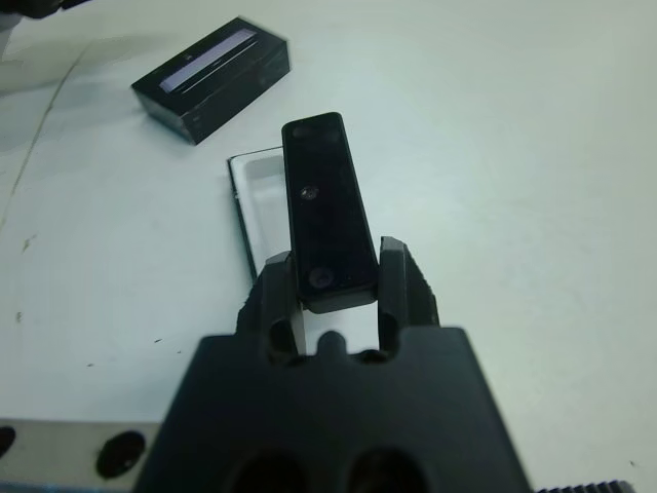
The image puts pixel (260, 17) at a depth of 0.31 meters.
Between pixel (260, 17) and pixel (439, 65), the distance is 0.19 meters.
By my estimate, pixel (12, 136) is 0.24 meters from the camera.
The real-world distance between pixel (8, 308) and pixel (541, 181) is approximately 0.38 meters.
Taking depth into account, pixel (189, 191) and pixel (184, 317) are 0.09 meters apart.
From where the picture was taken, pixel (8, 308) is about 0.18 meters away.
